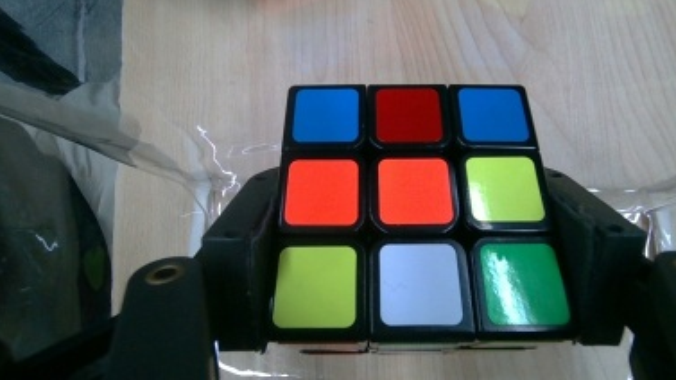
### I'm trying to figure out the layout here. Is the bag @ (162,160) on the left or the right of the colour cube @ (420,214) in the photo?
left

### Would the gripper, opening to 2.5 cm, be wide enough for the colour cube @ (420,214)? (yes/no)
no

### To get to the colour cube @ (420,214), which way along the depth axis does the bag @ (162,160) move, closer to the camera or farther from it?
closer

